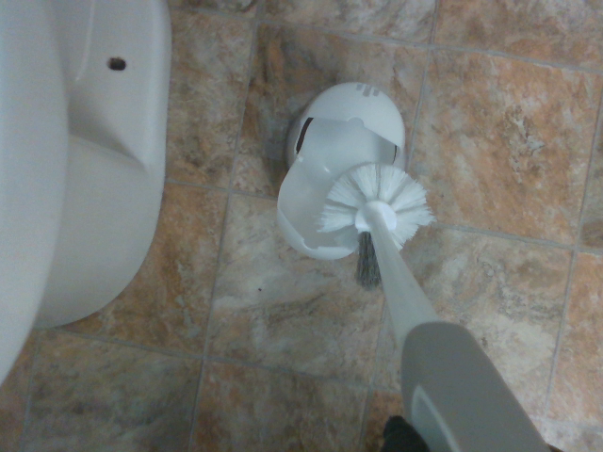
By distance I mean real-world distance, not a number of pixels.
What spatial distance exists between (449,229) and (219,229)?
0.254 metres

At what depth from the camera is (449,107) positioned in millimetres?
622

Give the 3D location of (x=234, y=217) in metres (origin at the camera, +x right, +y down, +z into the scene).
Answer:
(-0.074, -0.010, 0.637)

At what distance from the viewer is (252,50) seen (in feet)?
2.077

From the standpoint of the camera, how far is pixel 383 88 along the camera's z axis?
0.626m

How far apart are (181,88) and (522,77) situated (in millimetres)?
371

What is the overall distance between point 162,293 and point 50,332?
0.133 m

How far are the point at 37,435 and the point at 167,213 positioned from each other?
292 millimetres

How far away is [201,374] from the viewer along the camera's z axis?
64.1cm

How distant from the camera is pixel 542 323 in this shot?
0.619 m

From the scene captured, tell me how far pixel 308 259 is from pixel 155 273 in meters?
0.172

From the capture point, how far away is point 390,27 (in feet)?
2.043

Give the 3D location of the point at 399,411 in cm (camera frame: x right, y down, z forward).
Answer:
(10.8, 20.3, 62.8)

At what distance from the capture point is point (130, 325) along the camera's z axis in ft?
2.112

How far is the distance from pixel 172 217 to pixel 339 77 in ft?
0.790

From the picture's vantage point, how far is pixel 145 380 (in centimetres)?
64.4

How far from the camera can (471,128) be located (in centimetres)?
62.1

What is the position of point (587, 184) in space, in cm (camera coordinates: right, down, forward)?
(30.6, -4.5, 61.5)
